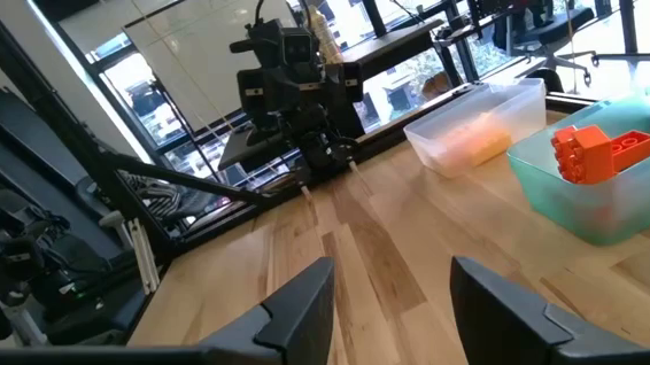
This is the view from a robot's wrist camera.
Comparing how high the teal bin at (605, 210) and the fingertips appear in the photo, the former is higher.
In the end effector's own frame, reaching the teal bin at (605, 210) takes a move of 0.177 m right, 0.047 m down and 0.172 m forward.
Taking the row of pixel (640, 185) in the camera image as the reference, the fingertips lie below it.
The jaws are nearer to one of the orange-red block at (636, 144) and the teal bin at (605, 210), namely the teal bin.
